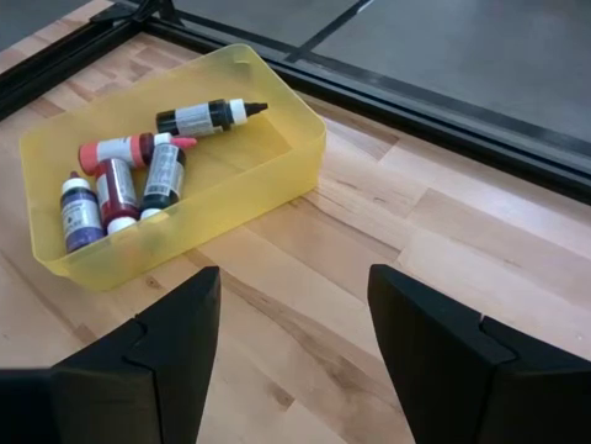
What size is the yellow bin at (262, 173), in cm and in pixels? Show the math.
Physical span ≈ 25.9 cm
Opposite edges: (31, 228), (297, 96)
Span in the image = √((297 - 31)² + (228 - 96)²) = 297 px
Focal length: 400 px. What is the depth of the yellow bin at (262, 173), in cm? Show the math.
Depth = focal length · physical span / span in the image = 400 · 25.9 / 297 = 34.9 cm
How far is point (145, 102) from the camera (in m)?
0.44
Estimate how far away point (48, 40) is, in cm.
68.0
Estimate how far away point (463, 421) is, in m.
0.07
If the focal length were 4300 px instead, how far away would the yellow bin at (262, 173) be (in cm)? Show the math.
Depth = focal length · physical span / span in the image = 4300 · 25.9 / 297 = 375.0 cm
